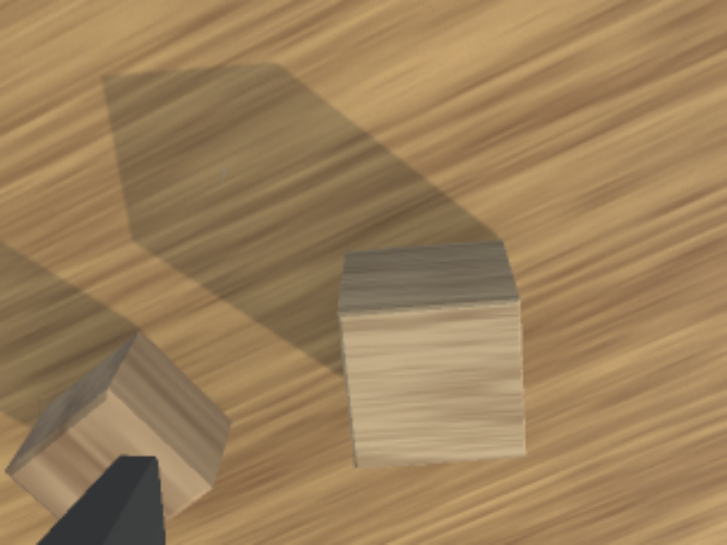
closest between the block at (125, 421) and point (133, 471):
Point (133, 471)
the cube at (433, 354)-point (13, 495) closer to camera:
The cube at (433, 354)
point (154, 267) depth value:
0.240 metres
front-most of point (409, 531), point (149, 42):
Point (149, 42)
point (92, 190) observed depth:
0.234 metres
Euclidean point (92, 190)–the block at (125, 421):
0.054 metres
